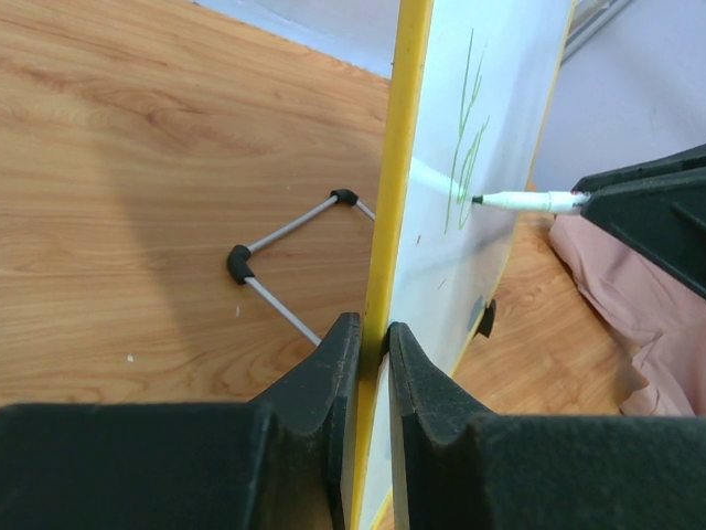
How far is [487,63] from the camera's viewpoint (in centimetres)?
15.4

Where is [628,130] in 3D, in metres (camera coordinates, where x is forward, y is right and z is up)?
(0.777, 0.465, 0.226)

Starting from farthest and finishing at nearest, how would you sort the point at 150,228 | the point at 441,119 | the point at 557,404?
the point at 557,404 → the point at 150,228 → the point at 441,119

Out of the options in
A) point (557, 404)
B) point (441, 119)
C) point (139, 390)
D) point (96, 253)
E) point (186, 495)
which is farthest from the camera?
point (557, 404)

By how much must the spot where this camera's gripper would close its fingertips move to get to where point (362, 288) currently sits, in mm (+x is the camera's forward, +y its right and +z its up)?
(197, 0, 3)

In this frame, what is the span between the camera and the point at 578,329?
57.2cm

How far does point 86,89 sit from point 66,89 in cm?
1.2

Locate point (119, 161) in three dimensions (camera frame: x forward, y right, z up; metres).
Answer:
(0.271, -0.130, 0.057)

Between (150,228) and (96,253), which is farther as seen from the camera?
(150,228)

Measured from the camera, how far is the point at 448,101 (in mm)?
127

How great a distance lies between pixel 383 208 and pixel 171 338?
0.155m

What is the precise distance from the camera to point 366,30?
576mm

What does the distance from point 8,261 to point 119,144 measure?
0.100 m

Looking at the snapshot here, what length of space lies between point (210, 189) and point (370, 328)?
20.8 centimetres

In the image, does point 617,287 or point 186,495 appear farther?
point 617,287

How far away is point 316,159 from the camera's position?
0.405 m

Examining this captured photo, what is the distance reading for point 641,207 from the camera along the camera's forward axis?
0.629 ft

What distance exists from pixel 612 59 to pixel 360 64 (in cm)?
47.2

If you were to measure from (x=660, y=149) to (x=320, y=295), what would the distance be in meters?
0.712

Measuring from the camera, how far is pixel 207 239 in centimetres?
28.0

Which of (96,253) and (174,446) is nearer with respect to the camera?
(174,446)

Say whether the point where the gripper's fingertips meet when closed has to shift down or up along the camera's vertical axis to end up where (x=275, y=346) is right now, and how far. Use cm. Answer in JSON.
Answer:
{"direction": "down", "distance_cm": 2.5}

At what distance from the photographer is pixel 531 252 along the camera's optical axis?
61.7 centimetres

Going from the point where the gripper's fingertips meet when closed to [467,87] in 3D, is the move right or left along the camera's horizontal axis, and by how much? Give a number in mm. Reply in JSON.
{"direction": "right", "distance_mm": 27}

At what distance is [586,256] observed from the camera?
668mm

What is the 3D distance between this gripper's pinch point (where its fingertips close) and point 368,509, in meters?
0.075

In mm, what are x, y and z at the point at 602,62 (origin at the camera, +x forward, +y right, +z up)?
(793, 430, 348)
